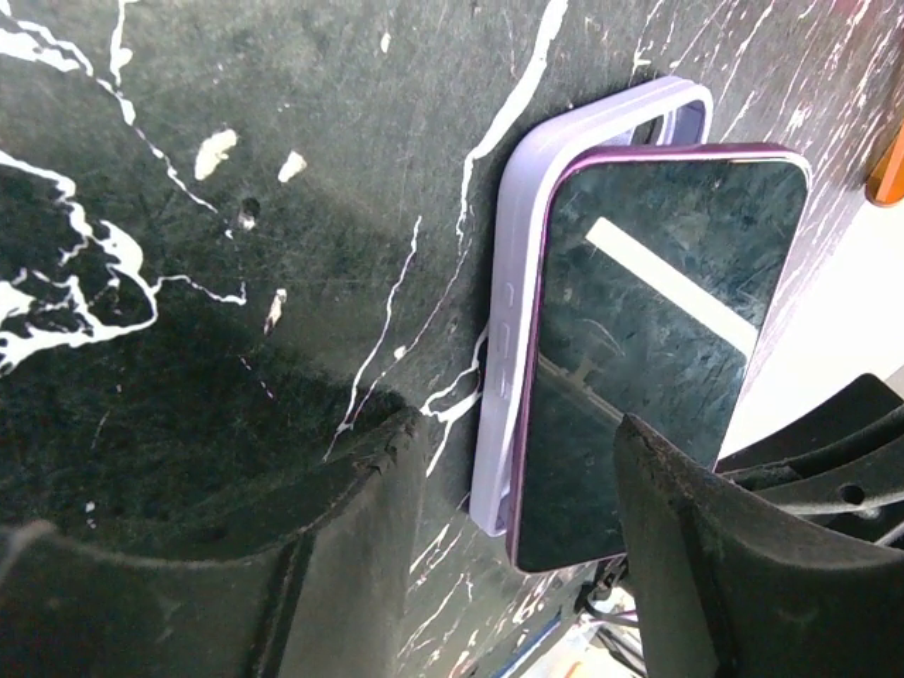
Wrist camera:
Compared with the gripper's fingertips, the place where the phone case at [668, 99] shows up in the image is higher.
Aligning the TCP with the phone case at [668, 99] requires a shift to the right.
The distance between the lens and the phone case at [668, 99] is 0.147 m.
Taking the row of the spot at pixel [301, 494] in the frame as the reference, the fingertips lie above it.
